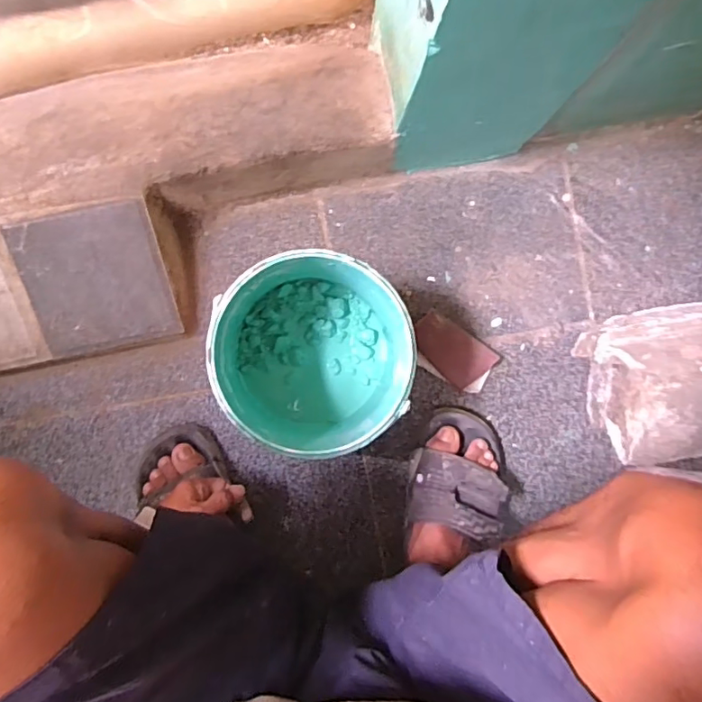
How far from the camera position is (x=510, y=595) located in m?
0.296

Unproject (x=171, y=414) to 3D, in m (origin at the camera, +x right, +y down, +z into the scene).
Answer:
(-0.224, 0.079, 0.642)

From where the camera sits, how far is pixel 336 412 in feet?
2.099

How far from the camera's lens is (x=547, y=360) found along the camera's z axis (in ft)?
2.208

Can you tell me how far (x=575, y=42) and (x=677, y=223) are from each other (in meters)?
0.324

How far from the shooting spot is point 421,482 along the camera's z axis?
0.606 meters

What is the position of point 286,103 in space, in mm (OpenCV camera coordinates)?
(-68, -255, 545)

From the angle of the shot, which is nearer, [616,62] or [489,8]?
[489,8]

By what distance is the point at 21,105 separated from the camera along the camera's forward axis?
55.5cm

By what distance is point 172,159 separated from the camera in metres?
0.545

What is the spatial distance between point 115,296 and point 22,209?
13.0 centimetres

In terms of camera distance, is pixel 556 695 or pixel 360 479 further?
pixel 360 479

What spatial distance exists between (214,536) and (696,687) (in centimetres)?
25.4

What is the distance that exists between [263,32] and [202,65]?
0.091 m

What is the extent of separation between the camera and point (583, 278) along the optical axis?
0.678 m

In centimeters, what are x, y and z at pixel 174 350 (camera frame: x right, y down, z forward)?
(-21.6, -0.1, 63.0)

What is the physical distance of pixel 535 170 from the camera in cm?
67.4

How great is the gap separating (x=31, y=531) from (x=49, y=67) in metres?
0.570

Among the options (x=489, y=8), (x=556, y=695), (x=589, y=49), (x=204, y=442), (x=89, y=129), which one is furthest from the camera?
(x=204, y=442)

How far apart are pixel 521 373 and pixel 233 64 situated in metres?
0.497

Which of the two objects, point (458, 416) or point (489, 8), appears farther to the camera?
point (458, 416)

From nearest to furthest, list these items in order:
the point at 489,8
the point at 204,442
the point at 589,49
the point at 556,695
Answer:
the point at 556,695, the point at 489,8, the point at 589,49, the point at 204,442

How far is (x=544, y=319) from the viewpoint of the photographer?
2.211 feet
